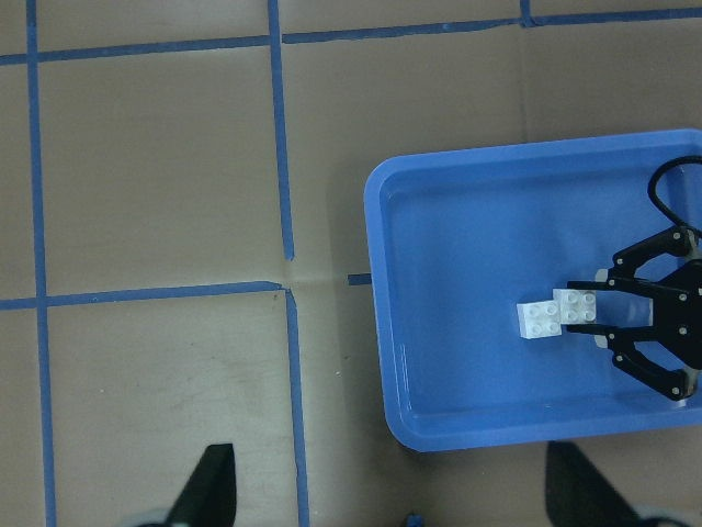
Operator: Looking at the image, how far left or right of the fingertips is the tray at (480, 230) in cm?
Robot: Right 11.0 centimetres
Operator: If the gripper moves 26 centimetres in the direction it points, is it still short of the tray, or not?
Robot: Yep
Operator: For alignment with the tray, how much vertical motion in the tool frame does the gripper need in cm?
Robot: Up 5.6 centimetres
